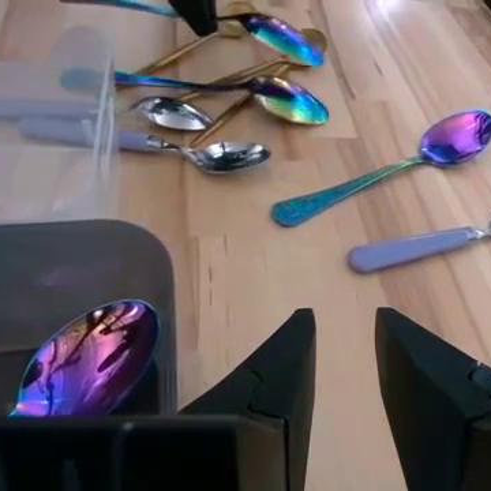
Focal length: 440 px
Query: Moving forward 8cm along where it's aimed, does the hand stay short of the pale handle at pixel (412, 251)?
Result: yes
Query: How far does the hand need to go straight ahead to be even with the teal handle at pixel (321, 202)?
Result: 0.194m
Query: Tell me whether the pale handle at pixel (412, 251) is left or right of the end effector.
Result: right
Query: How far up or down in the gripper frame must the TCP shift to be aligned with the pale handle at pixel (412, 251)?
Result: down 0.045m
